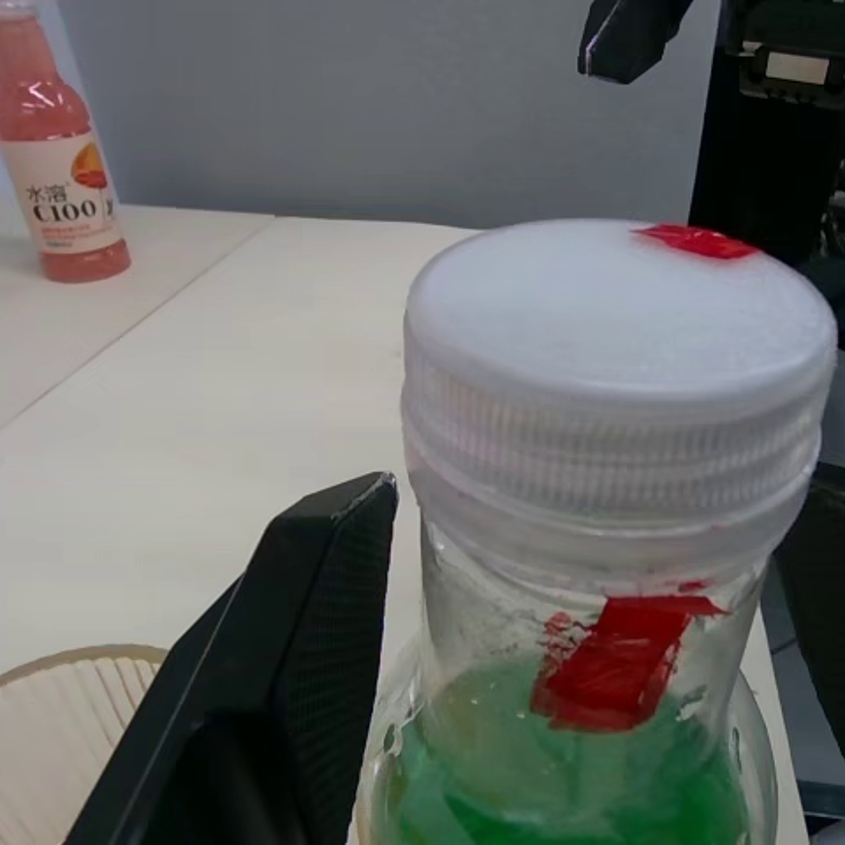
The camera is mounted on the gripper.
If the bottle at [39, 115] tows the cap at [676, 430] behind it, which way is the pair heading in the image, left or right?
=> left
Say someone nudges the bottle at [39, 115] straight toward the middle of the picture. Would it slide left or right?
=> right
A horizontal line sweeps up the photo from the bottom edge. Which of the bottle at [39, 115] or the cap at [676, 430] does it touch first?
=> the cap
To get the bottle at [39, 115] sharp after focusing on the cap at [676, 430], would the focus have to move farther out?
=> yes
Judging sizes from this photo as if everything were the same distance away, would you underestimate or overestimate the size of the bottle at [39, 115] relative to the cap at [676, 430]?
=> underestimate
